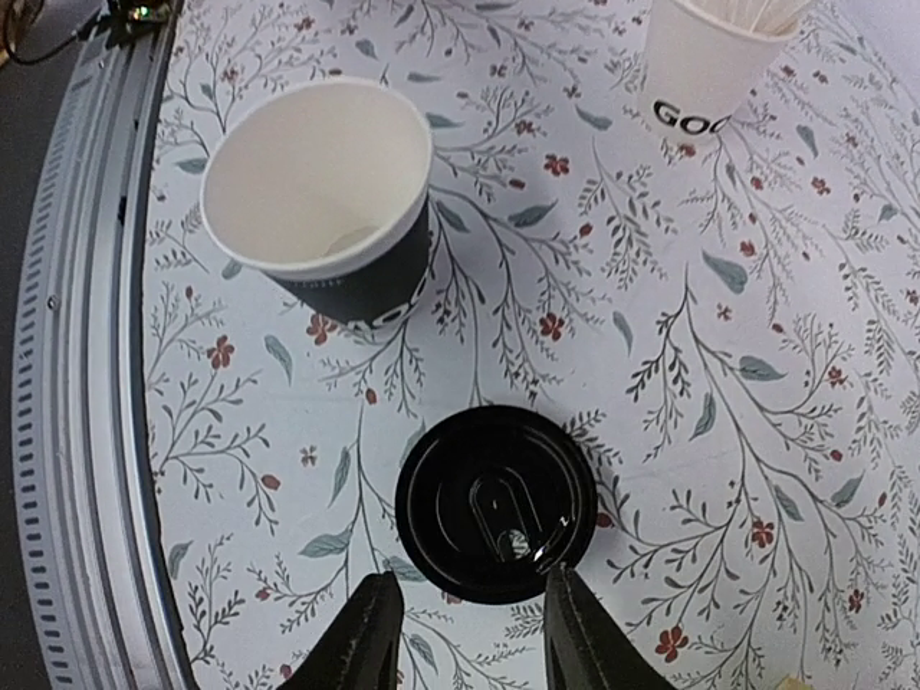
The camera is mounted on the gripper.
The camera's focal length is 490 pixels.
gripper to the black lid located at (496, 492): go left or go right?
right

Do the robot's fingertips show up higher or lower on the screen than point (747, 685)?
higher

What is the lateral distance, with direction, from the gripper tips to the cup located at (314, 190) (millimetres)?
left: 71 millimetres

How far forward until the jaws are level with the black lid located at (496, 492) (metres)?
0.11 metres

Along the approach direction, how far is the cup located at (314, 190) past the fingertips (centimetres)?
16 centimetres

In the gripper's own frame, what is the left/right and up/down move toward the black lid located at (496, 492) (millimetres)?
right: 15 millimetres; down: 71 millimetres

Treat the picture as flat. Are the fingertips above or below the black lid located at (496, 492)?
below

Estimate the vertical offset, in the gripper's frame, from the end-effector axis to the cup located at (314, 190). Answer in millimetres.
up: 60 millimetres

